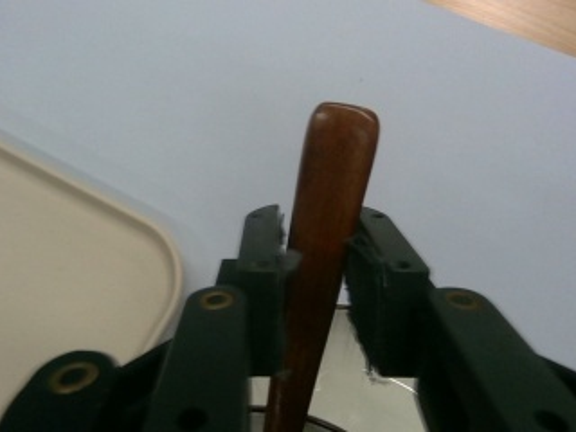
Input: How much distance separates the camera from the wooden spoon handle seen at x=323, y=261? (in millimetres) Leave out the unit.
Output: 94
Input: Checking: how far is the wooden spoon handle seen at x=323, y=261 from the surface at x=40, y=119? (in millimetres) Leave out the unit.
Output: 206
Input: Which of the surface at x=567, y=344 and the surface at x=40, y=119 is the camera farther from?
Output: surface at x=40, y=119
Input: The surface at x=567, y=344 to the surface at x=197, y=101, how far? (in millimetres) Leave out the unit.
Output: 232
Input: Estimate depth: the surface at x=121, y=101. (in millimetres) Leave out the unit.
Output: 228
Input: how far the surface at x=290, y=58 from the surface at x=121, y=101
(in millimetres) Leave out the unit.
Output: 107
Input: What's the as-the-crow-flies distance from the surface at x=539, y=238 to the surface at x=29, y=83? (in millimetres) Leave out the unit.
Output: 303
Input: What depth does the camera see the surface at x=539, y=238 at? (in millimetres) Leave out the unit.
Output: 210
